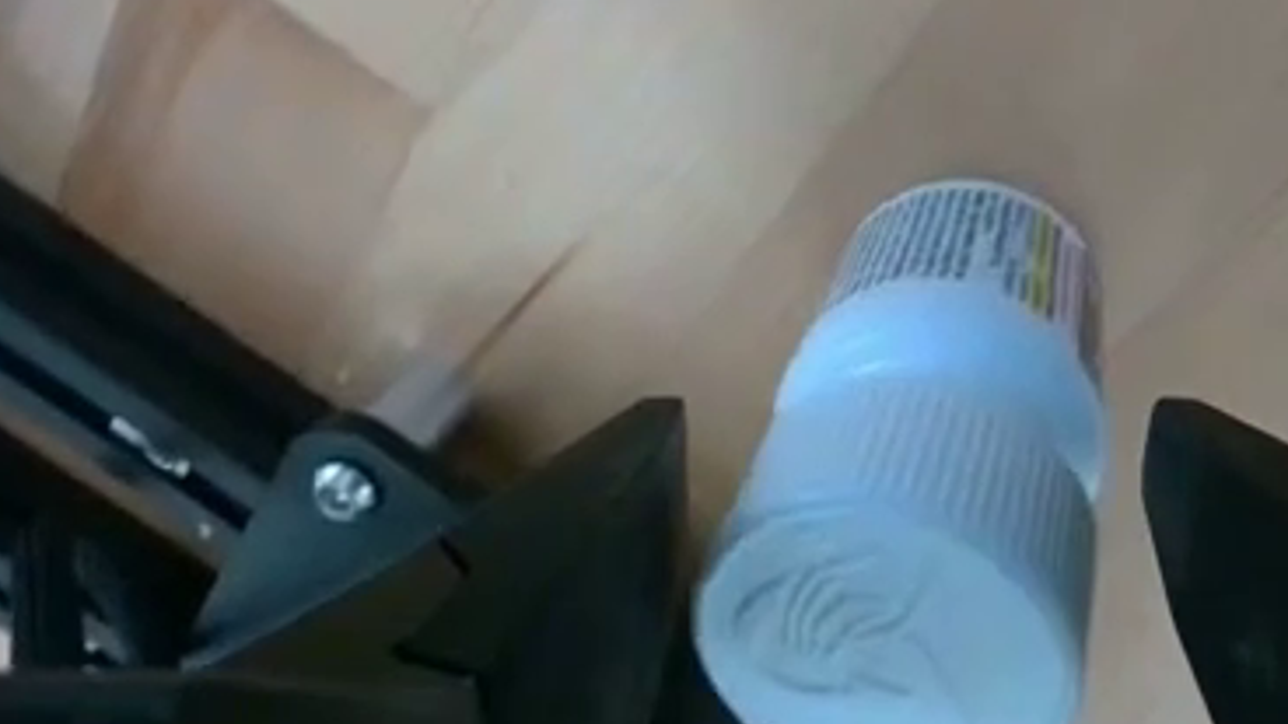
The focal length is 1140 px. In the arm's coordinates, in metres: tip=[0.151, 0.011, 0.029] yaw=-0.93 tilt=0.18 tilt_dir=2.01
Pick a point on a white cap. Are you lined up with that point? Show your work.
White cap: at (890, 613)
Where the gripper would land: (915, 466)
Offset right in the picture ~ 0.001 m
Offset up in the picture ~ -0.002 m
Picture right, in the arm's axes = (cos(yaw), sin(yaw)) = (cos(-0.93), sin(-0.93)) = (0.598, -0.802)
Picture up, in the arm's axes = (-sin(yaw), cos(yaw)) = (0.802, 0.598)
Move = offset right * picture right + offset up * picture up = 0.001 * (0.598, -0.802) + (-0.002) * (0.802, 0.598) = (-0.001, -0.002) m
New position = tip + move = (0.151, 0.011) + (-0.001, -0.002) = (0.150, 0.009) m
Length of the move = sqrt((-0.001)**2 + (-0.002)**2) = 0.002 m
Lined up (within 0.02 m)? 0.002 < 0.02, so yes
